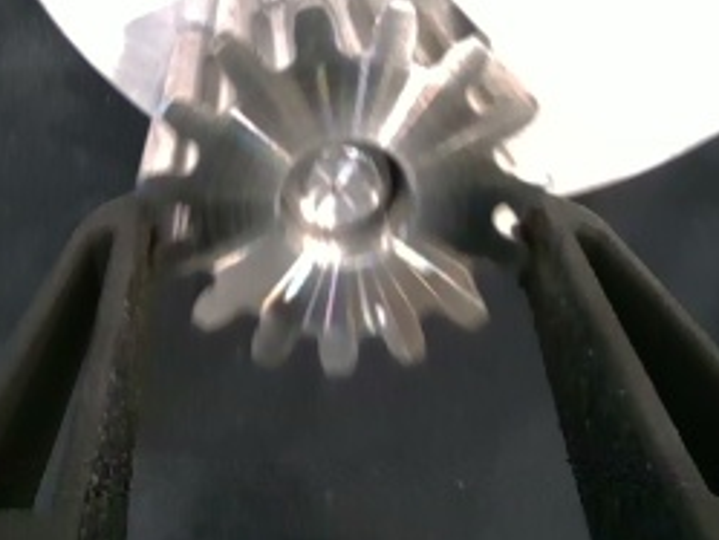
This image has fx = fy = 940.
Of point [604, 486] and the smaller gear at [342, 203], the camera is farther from the smaller gear at [342, 203].
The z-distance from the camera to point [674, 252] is 172 millimetres.
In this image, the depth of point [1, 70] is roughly 143 millimetres.
